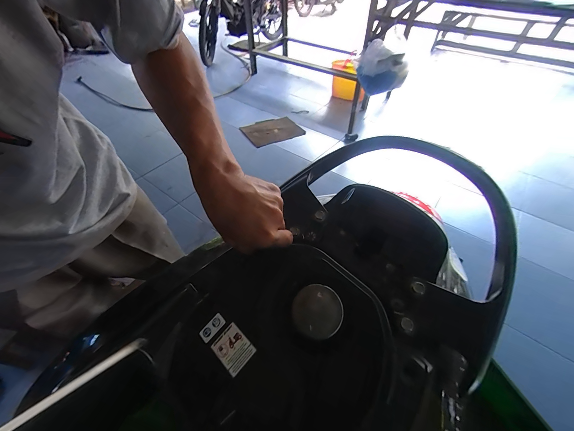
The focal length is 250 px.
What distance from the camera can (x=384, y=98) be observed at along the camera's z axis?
2461 mm

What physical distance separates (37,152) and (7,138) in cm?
3.0

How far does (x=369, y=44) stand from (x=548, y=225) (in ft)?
4.923

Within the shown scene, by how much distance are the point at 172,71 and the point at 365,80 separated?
1662mm

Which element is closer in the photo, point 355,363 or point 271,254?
point 355,363

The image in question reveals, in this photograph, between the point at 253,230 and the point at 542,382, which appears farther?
the point at 542,382

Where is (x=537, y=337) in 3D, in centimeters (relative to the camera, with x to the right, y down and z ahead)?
(101.3, 49.4, 100.1)

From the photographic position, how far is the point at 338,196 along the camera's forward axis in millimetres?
358

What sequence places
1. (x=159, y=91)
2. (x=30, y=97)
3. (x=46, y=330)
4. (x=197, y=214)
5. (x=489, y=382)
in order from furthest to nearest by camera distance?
(x=197, y=214)
(x=489, y=382)
(x=46, y=330)
(x=159, y=91)
(x=30, y=97)

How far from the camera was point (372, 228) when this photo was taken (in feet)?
1.107

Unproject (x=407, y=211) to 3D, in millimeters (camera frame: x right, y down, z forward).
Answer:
(161, -5, 332)

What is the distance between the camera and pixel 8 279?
35.9 cm

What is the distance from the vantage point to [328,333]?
254 mm

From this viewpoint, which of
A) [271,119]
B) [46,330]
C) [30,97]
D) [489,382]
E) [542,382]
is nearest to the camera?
[30,97]

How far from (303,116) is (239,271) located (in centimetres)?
231.3

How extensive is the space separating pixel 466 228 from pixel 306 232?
149.3 cm

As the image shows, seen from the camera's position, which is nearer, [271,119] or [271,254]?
[271,254]

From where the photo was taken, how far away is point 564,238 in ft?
4.728

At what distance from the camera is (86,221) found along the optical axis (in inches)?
15.39

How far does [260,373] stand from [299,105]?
2742 millimetres

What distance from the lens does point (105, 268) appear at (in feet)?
1.577

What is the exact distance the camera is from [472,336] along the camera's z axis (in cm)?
25.2

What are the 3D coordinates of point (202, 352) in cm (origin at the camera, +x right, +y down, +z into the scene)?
(-9.1, 14.8, 26.7)
